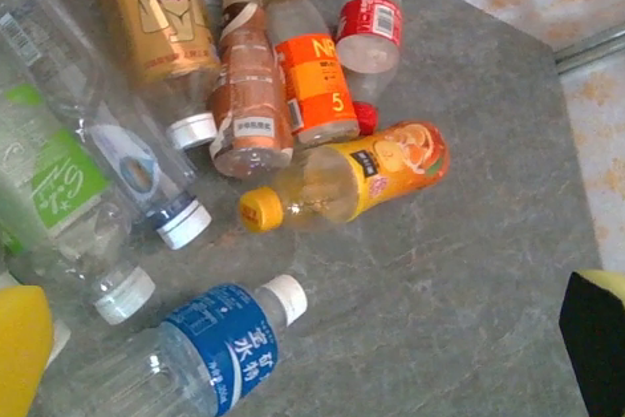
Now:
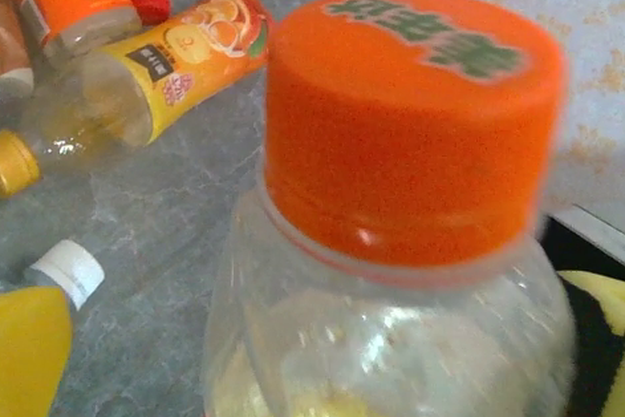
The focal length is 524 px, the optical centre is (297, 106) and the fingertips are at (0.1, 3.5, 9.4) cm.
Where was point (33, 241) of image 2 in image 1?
[253, 271]
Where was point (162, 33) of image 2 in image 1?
[372, 144]
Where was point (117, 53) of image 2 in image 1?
[344, 151]
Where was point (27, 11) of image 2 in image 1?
[290, 109]
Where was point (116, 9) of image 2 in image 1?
[347, 120]
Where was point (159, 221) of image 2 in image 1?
[333, 285]
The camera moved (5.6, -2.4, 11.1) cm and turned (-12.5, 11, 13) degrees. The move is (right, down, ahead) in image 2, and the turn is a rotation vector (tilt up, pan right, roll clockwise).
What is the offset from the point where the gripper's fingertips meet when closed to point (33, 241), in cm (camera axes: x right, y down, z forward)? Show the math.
Same point in image 1: (253, 271)
Lens distortion: small
Without the rotation = (253, 271) rotated by (12.5, -11, -13) degrees = (179, 172)
Disparity in x = 179 - 33 = 146 px
Pixels from centre = 179 - 297 = -118 px
Depth = (focal length * move right - pixels from centre * move ahead) / disparity = (524 * 5.6 - (-118) * 11.1) / 146 = (2934.4 - (-1309.8)) / 146 = 4244.2 / 146 = 29.1 cm
Right of the camera = (x - centre x) * depth / focal length = (33 - 297) * 29.1 / 524 = -14.7 cm
Down from the camera = (y - centre y) * depth / focal length = (241 - 106) * 29.1 / 524 = 7.5 cm
Offset = (right, down, depth) - fingertips = (-14.7, 7.5, 29.1) - (0.1, 3.5, 9.4) = (-14.8, 4.0, 19.7) cm
If I closed now, would that point be between the fingertips? no
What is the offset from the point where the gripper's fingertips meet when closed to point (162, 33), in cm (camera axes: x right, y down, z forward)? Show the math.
Same point in image 1: (372, 144)
Lens distortion: small
Without the rotation = (372, 144) rotated by (12.5, -11, -13) degrees = (265, 23)
Disparity in x = 265 - 162 = 103 px
Pixels from centre = 265 - 297 = -32 px
Depth = (focal length * move right - pixels from centre * move ahead) / disparity = (524 * 5.6 - (-32) * 11.1) / 103 = (2934.4 - (-355.2)) / 103 = 3289.6 / 103 = 31.9 cm
Right of the camera = (x - centre x) * depth / focal length = (162 - 297) * 31.9 / 524 = -8.2 cm
Down from the camera = (y - centre y) * depth / focal length = (33 - 106) * 31.9 / 524 = -4.4 cm
Offset = (right, down, depth) - fingertips = (-8.2, -4.4, 31.9) - (0.1, 3.5, 9.4) = (-8.3, -7.9, 22.5) cm
If I closed now, would that point be between the fingertips? no
